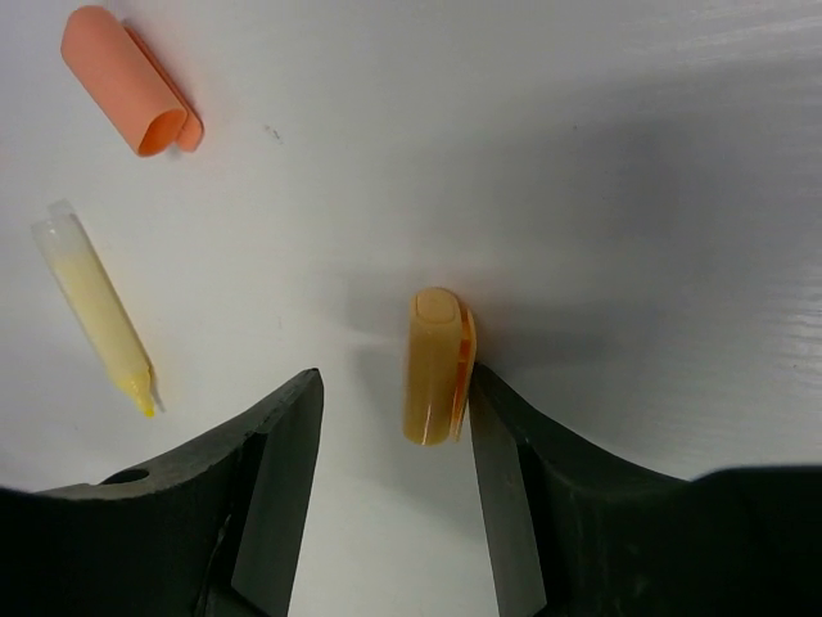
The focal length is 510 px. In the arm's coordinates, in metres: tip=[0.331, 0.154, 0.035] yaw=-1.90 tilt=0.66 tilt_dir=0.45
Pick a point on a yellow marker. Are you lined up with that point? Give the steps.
Yellow marker: at (61, 238)
Where the gripper would land if lowered straight down: (395, 377)
Gap right in the picture ~ -0.172 m
Gap up in the picture ~ 0.021 m
Picture right, in the arm's axes = (cos(yaw), sin(yaw)) = (cos(-1.90), sin(-1.90)) = (-0.323, -0.946)
Picture up, in the arm's axes = (-sin(yaw), cos(yaw)) = (0.946, -0.323)
Move = gap right * picture right + gap up * picture up = -0.172 * (-0.323, -0.946) + 0.021 * (0.946, -0.323) = (0.075, 0.156) m
New position = tip + move = (0.331, 0.154) + (0.075, 0.156) = (0.406, 0.310) m
Length of the move = sqrt(0.075**2 + 0.156**2) = 0.173 m
Lined up (within 0.02 m)? 0.173 >= 0.02, so no
